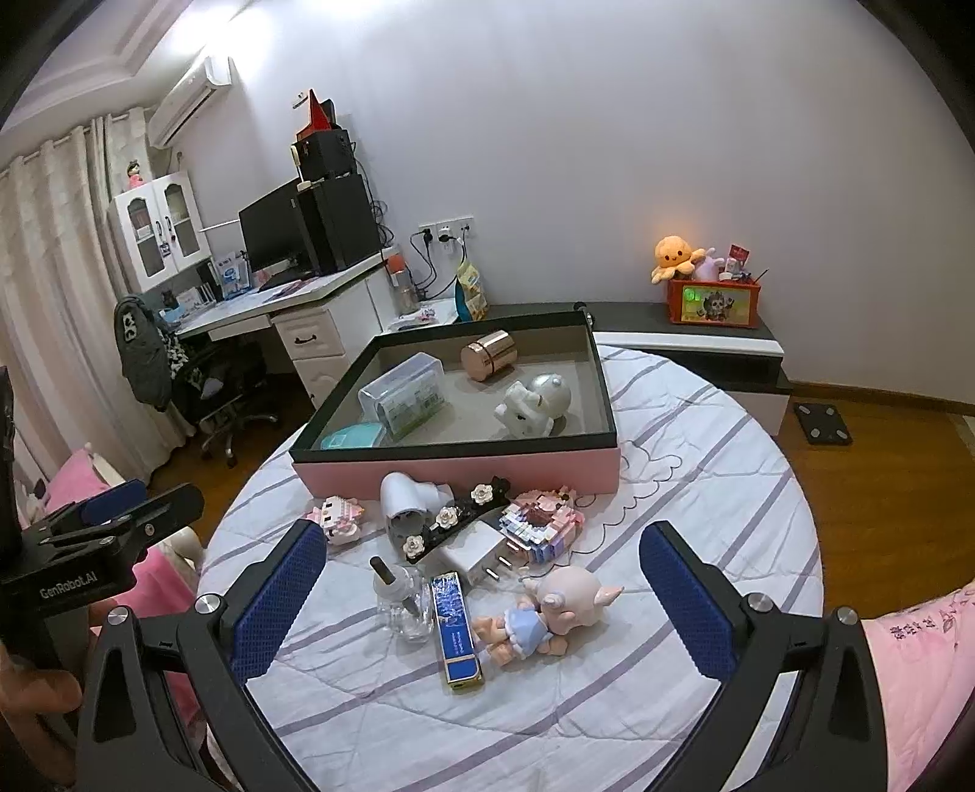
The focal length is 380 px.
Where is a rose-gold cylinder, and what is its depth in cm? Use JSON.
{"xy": [489, 353], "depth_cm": 42.5}
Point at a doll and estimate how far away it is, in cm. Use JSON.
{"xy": [549, 616], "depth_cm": 19.0}
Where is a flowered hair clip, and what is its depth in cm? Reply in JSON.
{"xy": [454, 518], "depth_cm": 24.9}
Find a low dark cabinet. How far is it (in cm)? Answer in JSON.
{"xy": [688, 347], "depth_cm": 101.1}
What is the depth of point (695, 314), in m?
1.083
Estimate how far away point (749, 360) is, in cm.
99.3
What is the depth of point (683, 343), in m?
1.021
